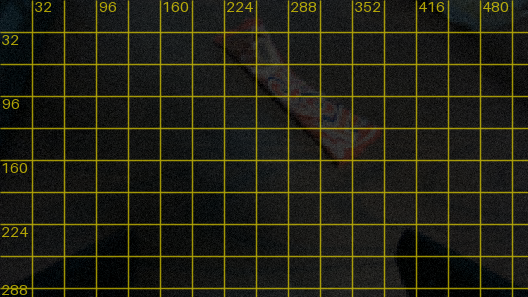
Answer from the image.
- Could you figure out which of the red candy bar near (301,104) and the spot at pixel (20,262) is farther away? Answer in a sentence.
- It's the red candy bar near (301,104).
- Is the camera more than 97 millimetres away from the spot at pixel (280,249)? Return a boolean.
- True
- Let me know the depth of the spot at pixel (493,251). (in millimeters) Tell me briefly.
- 242 millimetres or so.
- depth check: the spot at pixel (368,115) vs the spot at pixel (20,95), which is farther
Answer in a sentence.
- The spot at pixel (368,115) sits farther back.
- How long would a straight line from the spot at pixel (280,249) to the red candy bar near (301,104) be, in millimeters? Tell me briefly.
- roughly 121 millimetres
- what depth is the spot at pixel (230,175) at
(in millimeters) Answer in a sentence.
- I'd say 210 millimetres.
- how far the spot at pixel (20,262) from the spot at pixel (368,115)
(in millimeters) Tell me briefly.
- Around 293 millimetres.
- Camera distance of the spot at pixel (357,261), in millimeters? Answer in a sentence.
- The depth is 207 millimetres.
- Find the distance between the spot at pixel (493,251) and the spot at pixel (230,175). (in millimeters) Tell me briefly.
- 249 millimetres
